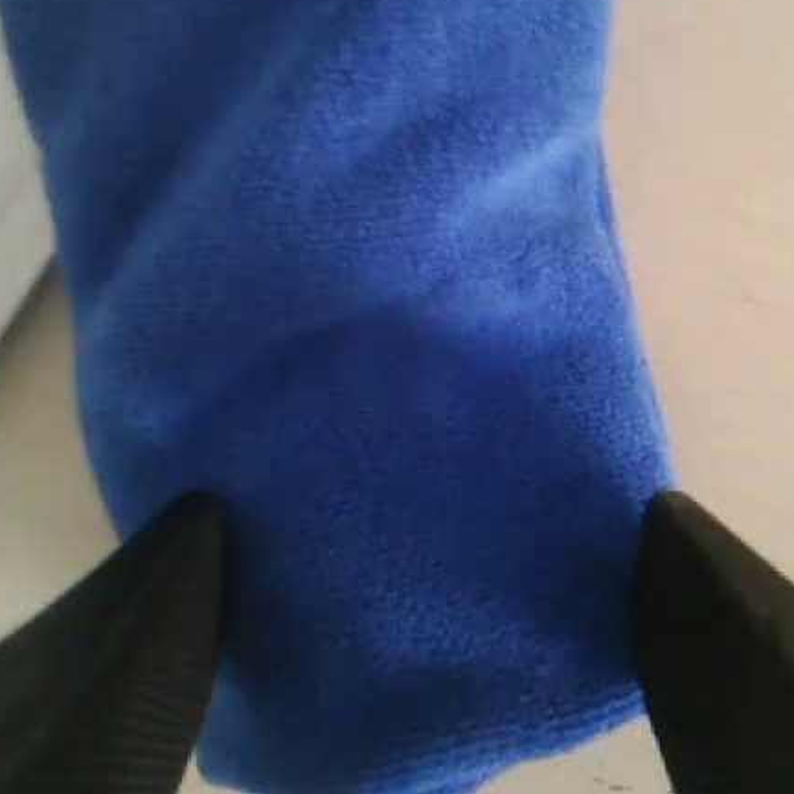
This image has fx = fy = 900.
Check whether the end effector's approach axis comes within 30 mm of the blue cloth @ x=318, y=135. -> No.
If the hand keeps moving straight where it points, how far until the fingertips are level with the blue cloth @ x=318, y=135? -> 14 mm.
